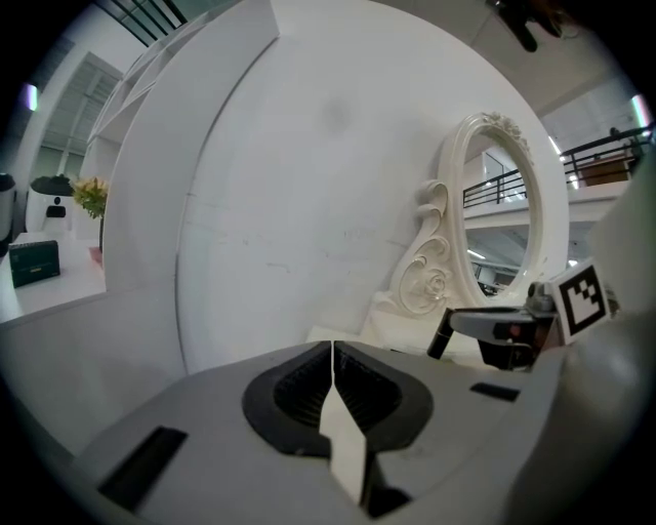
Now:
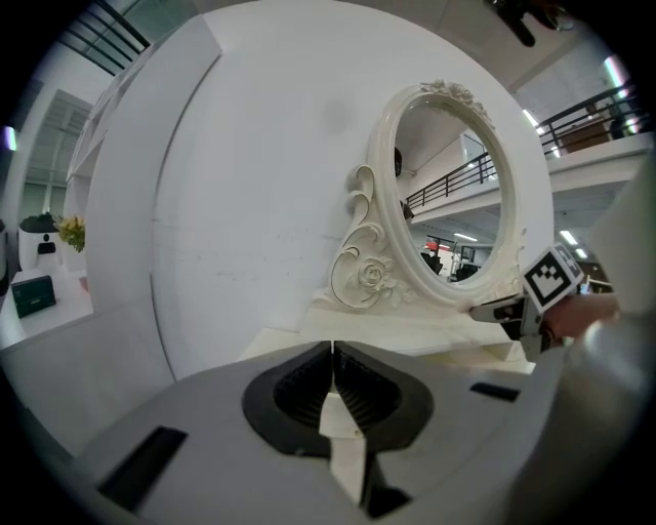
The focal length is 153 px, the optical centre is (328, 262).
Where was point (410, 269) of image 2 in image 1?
[464, 281]
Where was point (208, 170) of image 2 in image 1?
[267, 152]
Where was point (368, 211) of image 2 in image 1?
[439, 225]
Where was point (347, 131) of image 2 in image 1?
[417, 144]
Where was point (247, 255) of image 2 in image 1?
[307, 249]
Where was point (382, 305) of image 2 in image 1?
[436, 312]
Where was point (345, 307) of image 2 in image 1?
[407, 311]
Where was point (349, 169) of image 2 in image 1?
[418, 182]
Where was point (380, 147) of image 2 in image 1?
[453, 167]
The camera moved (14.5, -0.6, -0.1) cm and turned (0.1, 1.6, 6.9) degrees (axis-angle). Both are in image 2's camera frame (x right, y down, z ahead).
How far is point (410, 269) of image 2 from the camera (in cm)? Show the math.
Same point in image 1: (464, 281)
Lens distortion: too large to triangulate
Depth ≈ 31.1 cm
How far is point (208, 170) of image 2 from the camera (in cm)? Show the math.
Same point in image 1: (267, 152)
Lens distortion: too large to triangulate
Depth ≈ 35.0 cm
